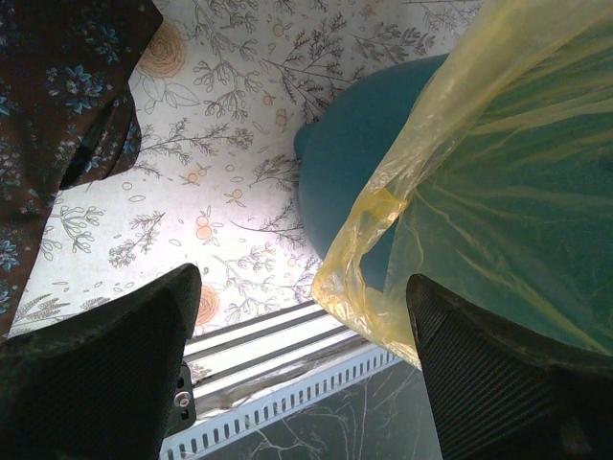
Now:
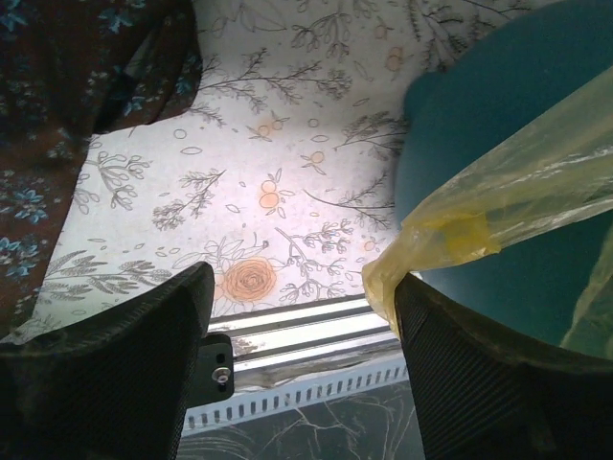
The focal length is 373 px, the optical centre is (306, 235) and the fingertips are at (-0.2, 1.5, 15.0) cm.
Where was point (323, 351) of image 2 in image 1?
[272, 365]
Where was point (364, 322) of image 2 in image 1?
[303, 332]
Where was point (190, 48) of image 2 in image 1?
[131, 121]
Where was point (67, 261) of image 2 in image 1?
[33, 305]
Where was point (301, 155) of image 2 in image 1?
[224, 193]
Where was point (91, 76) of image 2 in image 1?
[60, 144]
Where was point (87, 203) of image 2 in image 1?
[51, 251]
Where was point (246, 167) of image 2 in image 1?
[182, 207]
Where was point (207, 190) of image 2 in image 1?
[152, 229]
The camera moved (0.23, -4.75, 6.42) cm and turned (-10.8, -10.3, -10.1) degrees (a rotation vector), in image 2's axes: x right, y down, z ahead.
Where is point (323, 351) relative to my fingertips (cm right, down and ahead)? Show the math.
Same point in image 1: (272, 365)
Lens distortion: small
Corrected for the turn = (272, 365) rotated by (10.8, 10.3, 10.1) degrees = (324, 288)
Disparity in y = 288 - 351 = -63 px
Pixels from centre = 288 - 235 = 53 px
Depth = (focal length * move down - pixels from centre * move ahead) / disparity = (373 * (-4.75) - 53 * 6.42) / (-63) = (-1771.75 - 340.26) / (-63) = -2112.01 / (-63) = 33.5 cm
Right of the camera = (x - centre x) * depth / focal length = (323 - 306) * 33.5 / 373 = 1.5 cm
Down from the camera = (y - centre y) * depth / focal length = (351 - 235) * 33.5 / 373 = 10.4 cm
Offset = (right, down, depth) - fingertips = (1.5, 10.4, 33.5) - (-0.2, 1.5, 15.0) = (1.7, 8.9, 18.5) cm
Between the fingers? no
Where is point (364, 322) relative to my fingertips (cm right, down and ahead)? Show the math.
Same point in image 1: (303, 332)
Lens distortion: small
Corrected for the turn = (303, 332) rotated by (10.8, 10.3, 10.1) degrees = (359, 264)
Disparity in y = 264 - 322 = -58 px
Pixels from centre = 264 - 235 = 29 px
Depth = (focal length * move down - pixels from centre * move ahead) / disparity = (373 * (-4.75) - 29 * 6.42) / (-58) = (-1771.75 - 186.18) / (-58) = -1957.93 / (-58) = 33.8 cm
Right of the camera = (x - centre x) * depth / focal length = (364 - 306) * 33.8 / 373 = 5.3 cm
Down from the camera = (y - centre y) * depth / focal length = (322 - 235) * 33.8 / 373 = 7.9 cm
Offset = (right, down, depth) - fingertips = (5.3, 7.9, 33.8) - (-0.2, 1.5, 15.0) = (5.5, 6.4, 18.8) cm
Between the fingers? no
